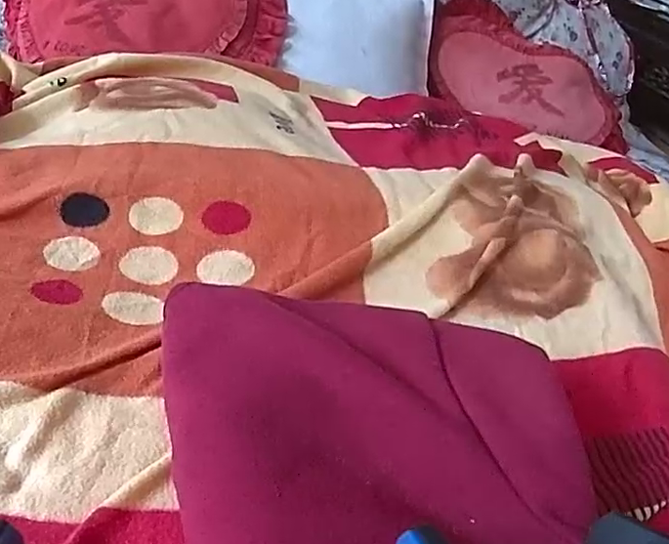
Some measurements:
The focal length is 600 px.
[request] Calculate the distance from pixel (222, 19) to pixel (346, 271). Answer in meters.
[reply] 0.590 metres
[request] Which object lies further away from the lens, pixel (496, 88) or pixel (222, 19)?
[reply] Pixel (496, 88)
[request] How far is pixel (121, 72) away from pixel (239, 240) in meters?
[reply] 0.289 metres
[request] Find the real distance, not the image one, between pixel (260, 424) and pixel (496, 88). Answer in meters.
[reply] 0.937 metres
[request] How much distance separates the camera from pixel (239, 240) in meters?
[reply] 0.417 metres
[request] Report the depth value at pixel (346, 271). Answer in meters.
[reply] 0.410 metres
